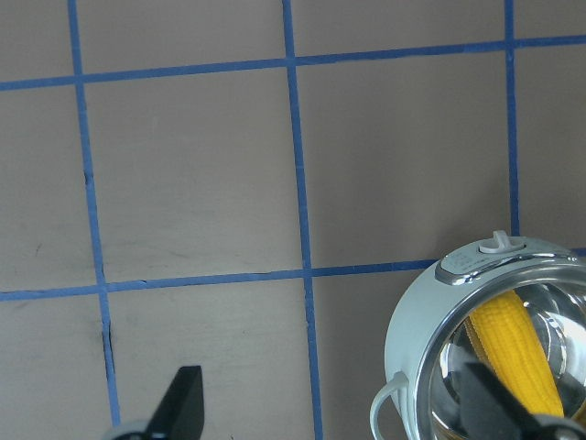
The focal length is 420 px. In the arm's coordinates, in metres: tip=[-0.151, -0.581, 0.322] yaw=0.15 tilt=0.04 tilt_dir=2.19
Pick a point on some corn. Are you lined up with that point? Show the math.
Corn: at (499, 327)
Where the gripper would land: (312, 252)
Error right in the picture ≈ 0.172 m
Error up in the picture ≈ -0.059 m
Picture right, in the arm's axes = (cos(yaw), sin(yaw)) = (cos(0.15), sin(0.15)) = (0.989, 0.149)
Picture up, in the arm's axes = (-sin(yaw), cos(yaw)) = (-0.149, 0.989)
Move = error right × picture right + error up × picture up = 0.172 × (0.989, 0.149) + (-0.059) × (-0.149, 0.989) = (0.179, -0.033) m
Target = tip + move = (-0.151, -0.581) + (0.179, -0.033) = (0.028, -0.614) m
Distance to move = √(0.179² + (-0.033)²) = 0.182 m
Lined up (within 0.02 m)? 0.182 ≥ 0.02, so no
